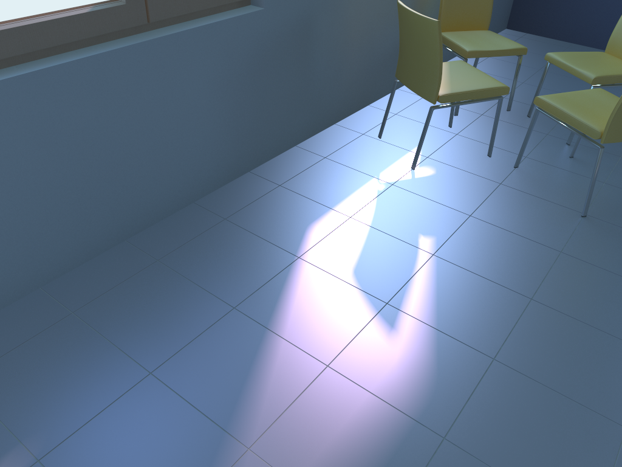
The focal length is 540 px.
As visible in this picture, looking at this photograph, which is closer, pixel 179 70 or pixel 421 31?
pixel 179 70

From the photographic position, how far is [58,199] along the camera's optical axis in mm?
1770

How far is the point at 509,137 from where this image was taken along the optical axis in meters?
2.98

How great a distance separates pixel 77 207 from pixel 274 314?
768mm

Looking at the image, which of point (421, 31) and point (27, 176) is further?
point (421, 31)

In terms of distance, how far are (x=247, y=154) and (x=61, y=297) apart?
104cm

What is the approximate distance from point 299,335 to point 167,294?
485 millimetres

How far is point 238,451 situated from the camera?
1.40m

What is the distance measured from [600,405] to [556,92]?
2.58 meters

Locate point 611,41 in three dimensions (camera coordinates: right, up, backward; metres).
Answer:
(1.69, 1.08, -3.03)

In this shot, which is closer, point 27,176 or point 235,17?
point 27,176

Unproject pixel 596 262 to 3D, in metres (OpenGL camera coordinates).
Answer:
(1.12, -0.11, -2.10)

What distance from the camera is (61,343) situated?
166cm

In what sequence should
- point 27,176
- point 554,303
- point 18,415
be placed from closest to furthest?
point 18,415
point 27,176
point 554,303

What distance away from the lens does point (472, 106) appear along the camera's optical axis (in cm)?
330

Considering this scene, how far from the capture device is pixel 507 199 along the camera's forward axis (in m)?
2.45

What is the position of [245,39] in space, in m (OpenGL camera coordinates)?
(-0.26, 0.79, -2.18)

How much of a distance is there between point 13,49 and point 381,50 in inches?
82.0

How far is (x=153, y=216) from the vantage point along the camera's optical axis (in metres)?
2.16

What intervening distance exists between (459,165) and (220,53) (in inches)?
50.8

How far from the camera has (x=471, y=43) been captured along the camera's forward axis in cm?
306

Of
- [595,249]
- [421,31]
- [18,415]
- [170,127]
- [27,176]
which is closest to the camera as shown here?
[18,415]

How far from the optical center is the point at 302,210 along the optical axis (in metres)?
2.30
